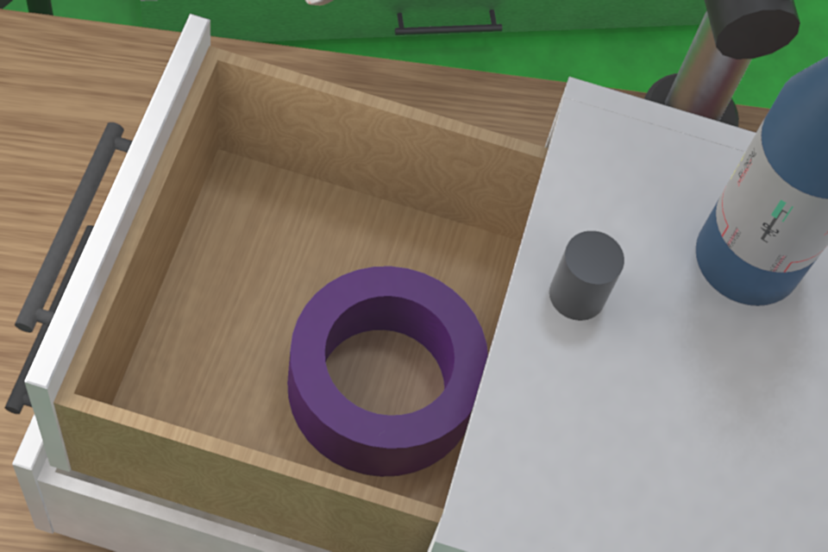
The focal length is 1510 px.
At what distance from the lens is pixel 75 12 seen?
220.4 cm

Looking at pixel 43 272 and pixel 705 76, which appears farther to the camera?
pixel 705 76

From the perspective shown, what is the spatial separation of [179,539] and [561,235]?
12.42 inches

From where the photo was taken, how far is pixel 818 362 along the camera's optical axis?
0.803 m

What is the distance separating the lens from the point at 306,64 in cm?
122.2

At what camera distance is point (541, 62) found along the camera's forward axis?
7.395 feet

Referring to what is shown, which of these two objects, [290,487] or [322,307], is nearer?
[290,487]

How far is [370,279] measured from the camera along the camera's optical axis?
0.901 m

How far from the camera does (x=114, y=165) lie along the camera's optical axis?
1160 mm

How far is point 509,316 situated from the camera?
796mm

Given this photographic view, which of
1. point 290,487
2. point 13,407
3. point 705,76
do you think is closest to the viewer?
point 290,487

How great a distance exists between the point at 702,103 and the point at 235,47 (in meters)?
0.374

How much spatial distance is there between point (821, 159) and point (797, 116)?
0.023 m

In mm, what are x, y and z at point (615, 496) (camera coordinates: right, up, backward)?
(101, -110, -756)

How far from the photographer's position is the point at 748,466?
77.2cm

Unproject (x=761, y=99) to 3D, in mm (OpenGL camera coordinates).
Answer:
(520, 264, -2267)

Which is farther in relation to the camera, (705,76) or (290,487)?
(705,76)

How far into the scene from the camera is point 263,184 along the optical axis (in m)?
0.978

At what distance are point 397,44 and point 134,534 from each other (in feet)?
4.549

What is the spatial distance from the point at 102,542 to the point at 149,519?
9.0 centimetres

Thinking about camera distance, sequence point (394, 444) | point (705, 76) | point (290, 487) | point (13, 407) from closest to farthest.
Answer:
point (290, 487), point (394, 444), point (13, 407), point (705, 76)

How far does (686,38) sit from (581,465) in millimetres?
1642

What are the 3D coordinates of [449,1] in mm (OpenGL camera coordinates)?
(51, 393, -2165)
